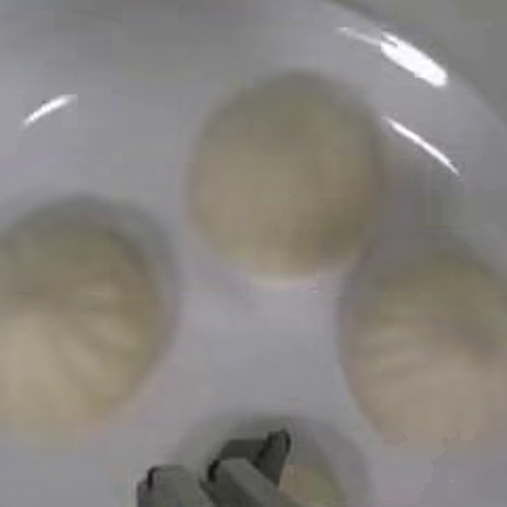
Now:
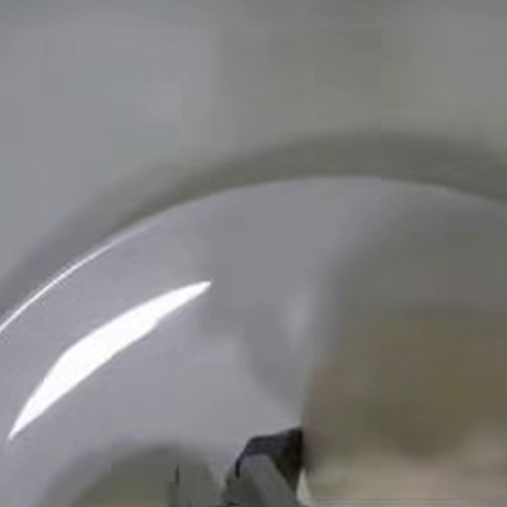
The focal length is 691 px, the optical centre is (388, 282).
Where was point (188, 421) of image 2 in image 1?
[105, 178]
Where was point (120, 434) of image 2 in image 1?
[45, 184]
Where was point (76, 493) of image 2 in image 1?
[3, 231]
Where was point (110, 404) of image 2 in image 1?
[37, 158]
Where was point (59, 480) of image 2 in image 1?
out of view
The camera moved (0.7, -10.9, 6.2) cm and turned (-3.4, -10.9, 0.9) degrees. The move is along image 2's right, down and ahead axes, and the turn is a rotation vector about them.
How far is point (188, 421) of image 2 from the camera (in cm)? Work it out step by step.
In image 1: (105, 178)
Lens distortion: small
Corrected for the turn = (105, 178) rotated by (3.4, 10.9, -0.9) degrees = (245, 146)
Disparity in y = 146 - 421 = -275 px
Pixels from centre = 146 - 282 = -136 px
Depth = (focal length * move down - pixels from centre * move ahead) / disparity = (691 * (-10.9) - (-136) * 6.2) / (-275) = (-7531.9 - (-843.2)) / (-275) = -6688.7 / (-275) = 24.3 cm
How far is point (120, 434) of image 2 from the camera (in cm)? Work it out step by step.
In image 1: (45, 184)
Lens distortion: small
Corrected for the turn = (45, 184) rotated by (3.4, 10.9, -0.9) degrees = (192, 154)
Disparity in y = 154 - 434 = -280 px
Pixels from centre = 154 - 282 = -128 px
Depth = (focal length * move down - pixels from centre * move ahead) / disparity = (691 * (-10.9) - (-128) * 6.2) / (-280) = (-7531.9 - (-793.6)) / (-280) = -6738.3 / (-280) = 24.1 cm
